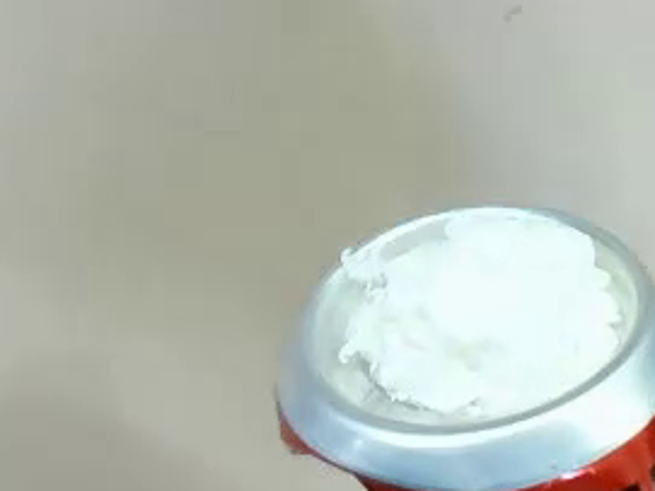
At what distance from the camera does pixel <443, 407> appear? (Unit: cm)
9.7 centimeters
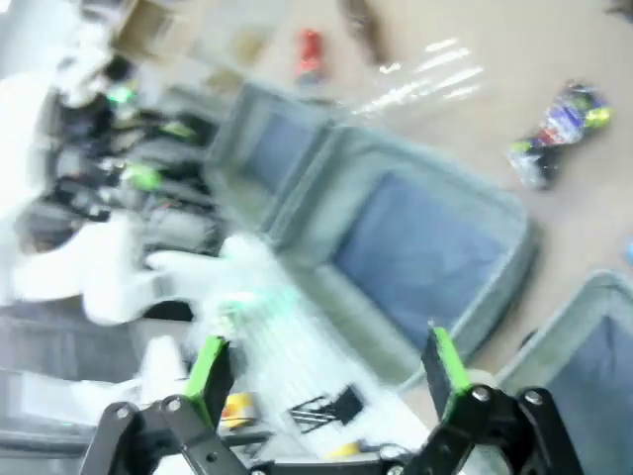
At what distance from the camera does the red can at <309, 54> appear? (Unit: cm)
62.4 centimeters
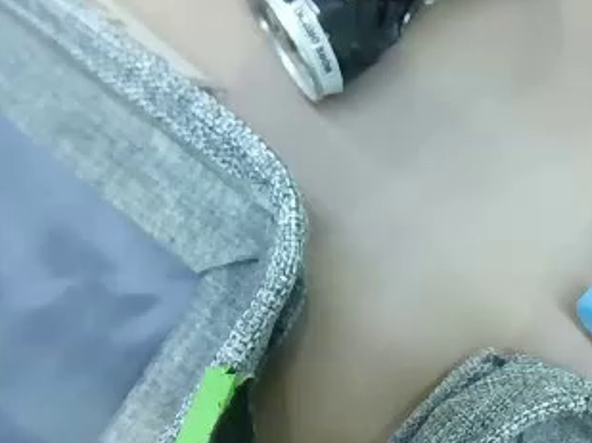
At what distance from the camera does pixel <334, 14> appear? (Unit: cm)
22.2 centimeters
